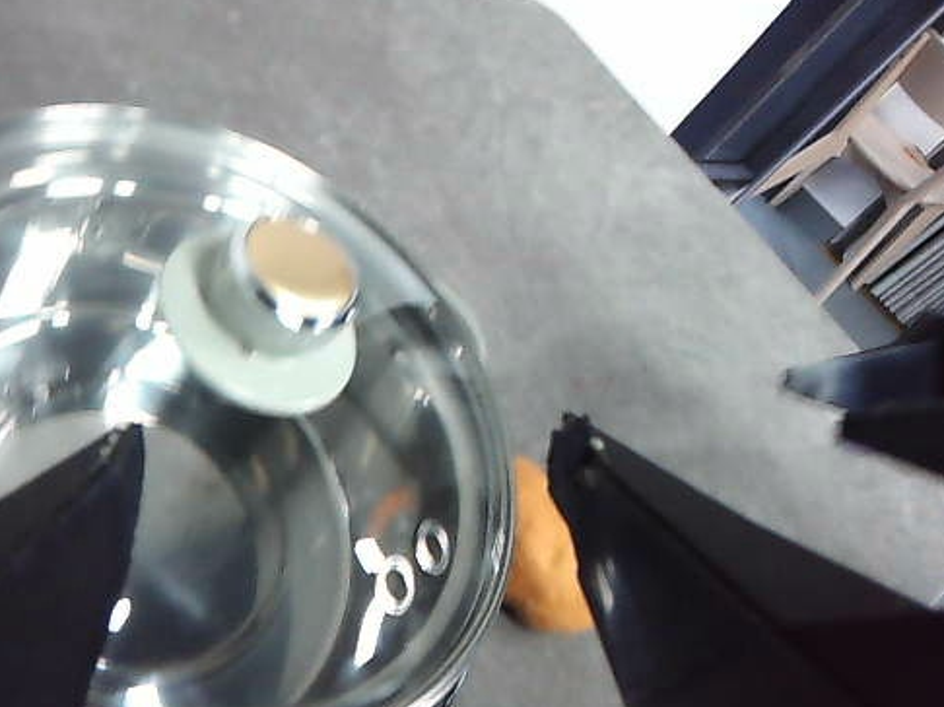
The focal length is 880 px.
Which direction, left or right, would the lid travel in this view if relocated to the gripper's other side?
Right

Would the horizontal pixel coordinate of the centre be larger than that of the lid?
Yes

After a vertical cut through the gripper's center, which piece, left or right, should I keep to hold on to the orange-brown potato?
Right

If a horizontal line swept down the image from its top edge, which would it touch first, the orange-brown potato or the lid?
The lid

